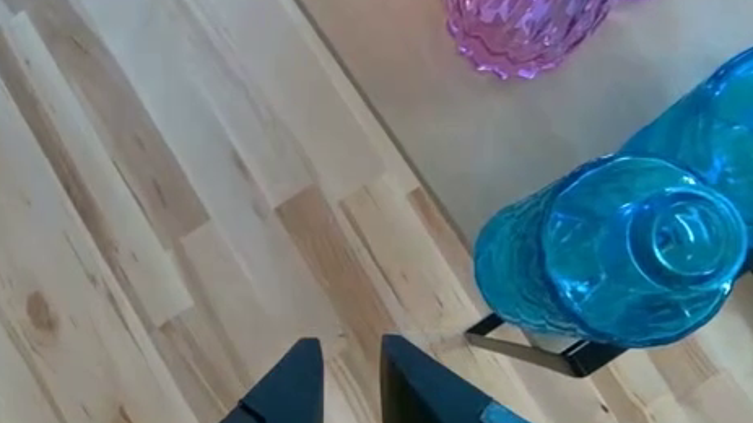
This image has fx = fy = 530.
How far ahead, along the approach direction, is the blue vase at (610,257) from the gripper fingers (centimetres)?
4.4 centimetres
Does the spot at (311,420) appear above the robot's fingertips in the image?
no
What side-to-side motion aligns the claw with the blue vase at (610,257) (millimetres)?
77 millimetres right
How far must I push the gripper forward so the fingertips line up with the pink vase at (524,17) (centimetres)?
14.4 centimetres
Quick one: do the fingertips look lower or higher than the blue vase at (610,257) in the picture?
lower
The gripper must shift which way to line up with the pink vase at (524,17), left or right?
right
